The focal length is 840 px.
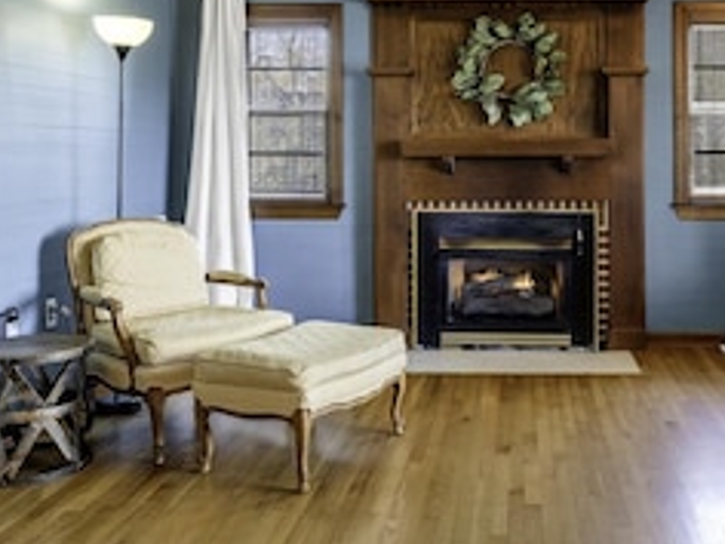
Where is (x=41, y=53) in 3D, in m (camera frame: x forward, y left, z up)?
(4.11, 1.45, 1.03)

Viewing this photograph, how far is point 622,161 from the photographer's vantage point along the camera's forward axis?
16.7 feet

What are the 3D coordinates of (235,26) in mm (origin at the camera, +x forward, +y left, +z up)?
(5346, 768, 1559)

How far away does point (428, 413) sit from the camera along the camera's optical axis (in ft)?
13.8

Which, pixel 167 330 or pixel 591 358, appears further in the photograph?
pixel 591 358

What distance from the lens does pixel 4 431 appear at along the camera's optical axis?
388 cm

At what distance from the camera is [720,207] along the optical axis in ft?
16.5

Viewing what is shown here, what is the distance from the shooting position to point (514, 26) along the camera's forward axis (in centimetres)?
509

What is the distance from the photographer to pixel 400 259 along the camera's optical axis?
5415mm

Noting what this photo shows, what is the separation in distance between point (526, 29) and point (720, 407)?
2.51 m

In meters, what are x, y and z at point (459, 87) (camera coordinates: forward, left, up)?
(5.15, -0.62, 1.16)

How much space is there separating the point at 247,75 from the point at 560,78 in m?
2.01

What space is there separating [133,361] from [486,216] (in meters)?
2.39

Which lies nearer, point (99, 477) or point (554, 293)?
point (99, 477)

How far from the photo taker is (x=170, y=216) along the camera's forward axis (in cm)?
570

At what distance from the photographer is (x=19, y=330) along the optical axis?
405cm

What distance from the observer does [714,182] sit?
510cm

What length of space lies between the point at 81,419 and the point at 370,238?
7.37ft

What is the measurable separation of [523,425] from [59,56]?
2816 millimetres

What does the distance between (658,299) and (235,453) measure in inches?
112
